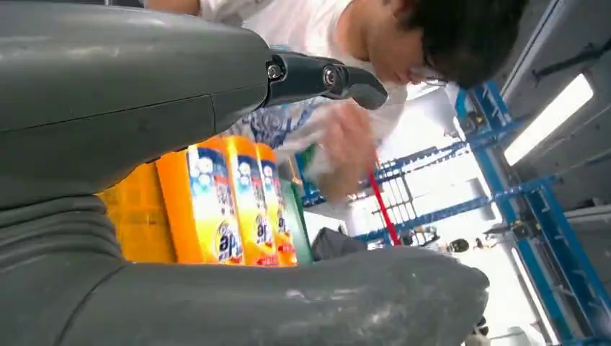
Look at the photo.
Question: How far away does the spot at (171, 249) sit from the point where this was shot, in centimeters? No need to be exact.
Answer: 36 centimeters

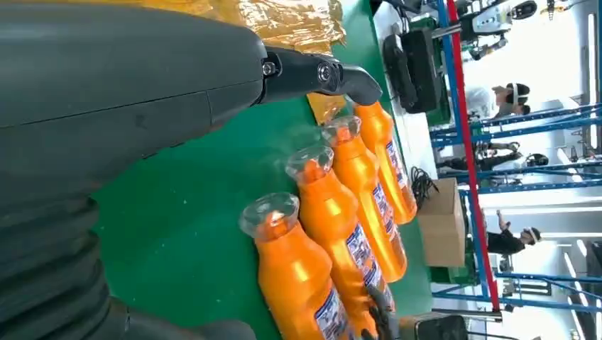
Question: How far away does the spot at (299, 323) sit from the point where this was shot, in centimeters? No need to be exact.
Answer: 29 centimeters

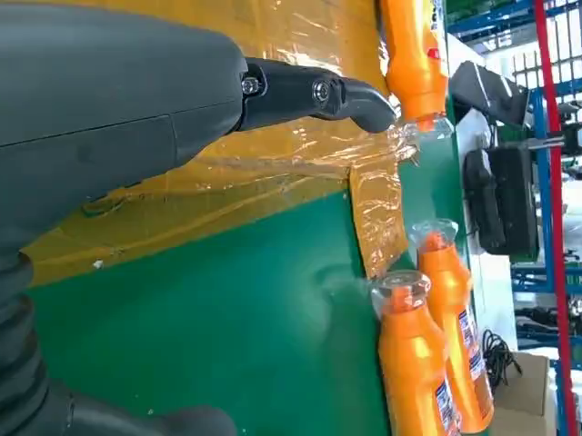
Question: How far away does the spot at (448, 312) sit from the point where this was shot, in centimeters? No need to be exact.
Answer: 46 centimeters

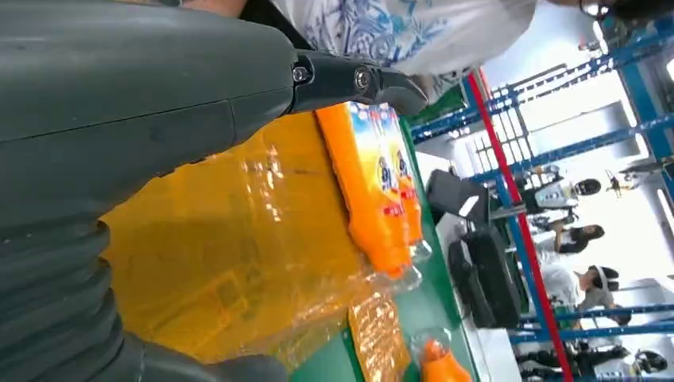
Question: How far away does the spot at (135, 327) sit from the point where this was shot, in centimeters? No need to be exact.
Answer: 19 centimeters

